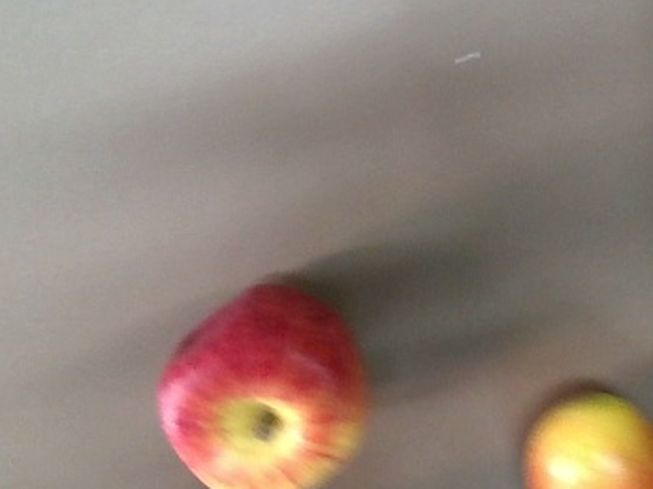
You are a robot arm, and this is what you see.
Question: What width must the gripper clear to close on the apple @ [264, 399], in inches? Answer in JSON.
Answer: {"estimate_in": 2.9}

